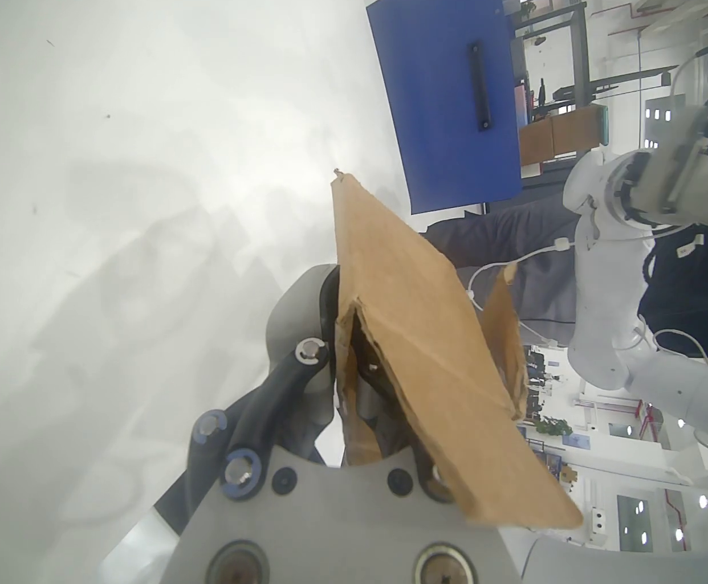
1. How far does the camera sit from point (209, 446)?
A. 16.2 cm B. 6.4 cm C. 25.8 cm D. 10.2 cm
B
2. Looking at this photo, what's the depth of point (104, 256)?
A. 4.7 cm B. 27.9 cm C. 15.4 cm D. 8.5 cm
C
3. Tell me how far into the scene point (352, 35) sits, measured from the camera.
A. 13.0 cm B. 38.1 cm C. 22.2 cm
B
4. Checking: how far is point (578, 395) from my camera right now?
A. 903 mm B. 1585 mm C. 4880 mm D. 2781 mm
C
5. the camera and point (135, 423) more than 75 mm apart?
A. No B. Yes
B
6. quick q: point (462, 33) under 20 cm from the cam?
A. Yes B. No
B
